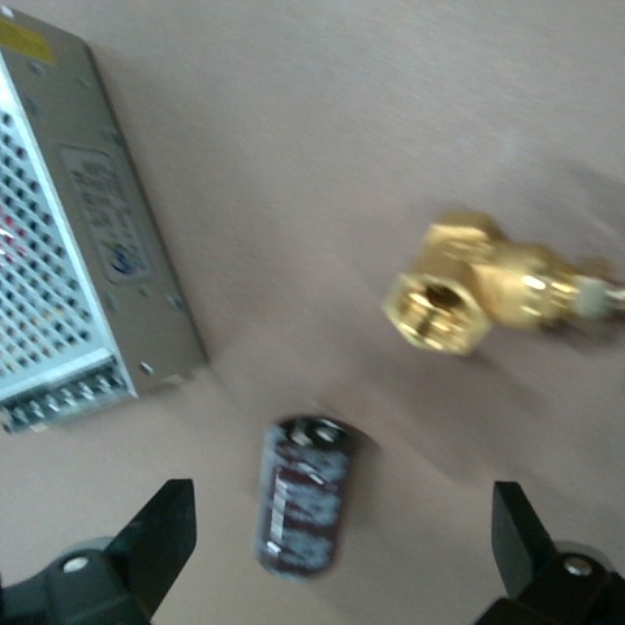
> If I want to set a napkin beside the metal power supply at (46, 235) on the side away from the brass valve at (475, 288), which side of the metal power supply at (46, 235) is that in the image, right or left?
Left.
> When packing items in order from the camera's right side to its left side, would the gripper be packed before the metal power supply at (46, 235)?
Yes.
